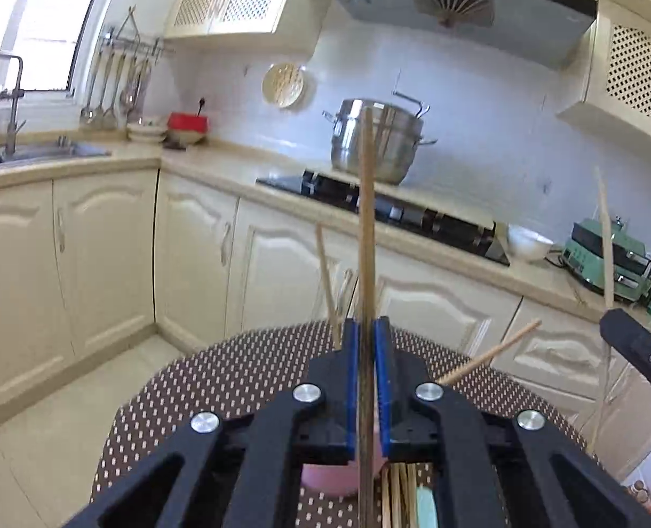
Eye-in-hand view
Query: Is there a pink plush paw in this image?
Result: No
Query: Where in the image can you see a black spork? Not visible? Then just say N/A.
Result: N/A
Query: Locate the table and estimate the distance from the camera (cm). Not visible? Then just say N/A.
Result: [232, 385], 34.1 cm
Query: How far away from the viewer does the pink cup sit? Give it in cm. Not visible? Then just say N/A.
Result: 22.6 cm
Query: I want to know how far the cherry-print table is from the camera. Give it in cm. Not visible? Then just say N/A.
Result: N/A
